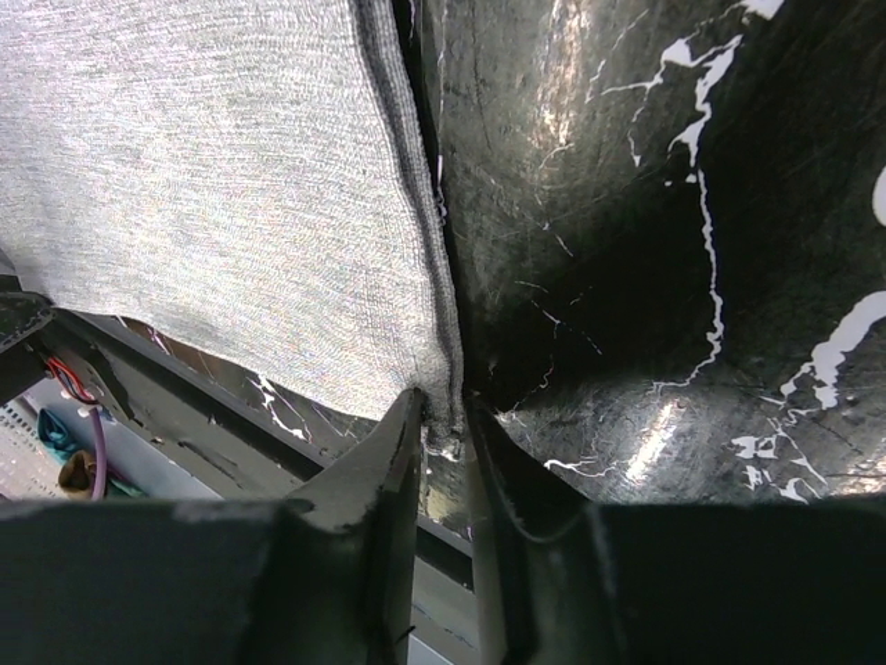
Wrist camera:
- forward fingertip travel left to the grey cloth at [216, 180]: 46 mm
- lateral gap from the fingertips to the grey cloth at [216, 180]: 61 mm to the left
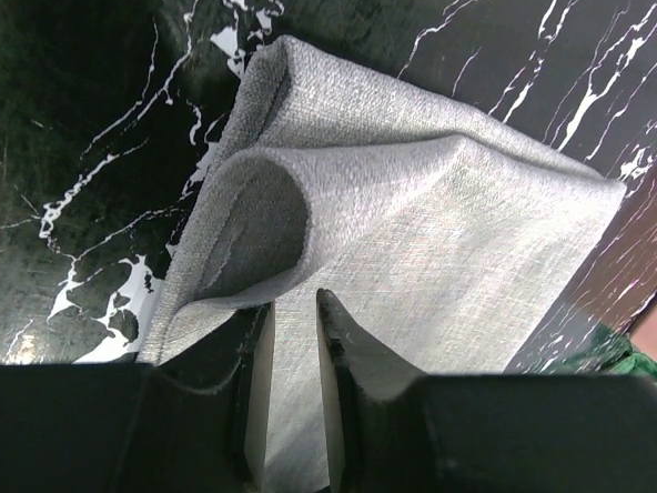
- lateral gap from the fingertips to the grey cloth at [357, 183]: 16 mm to the right
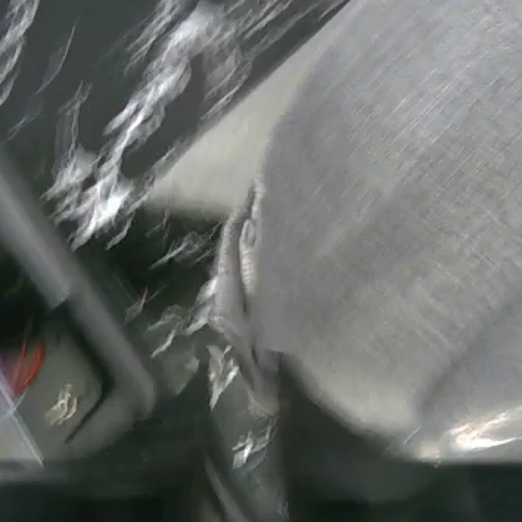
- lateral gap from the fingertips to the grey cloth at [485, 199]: 93 mm to the right
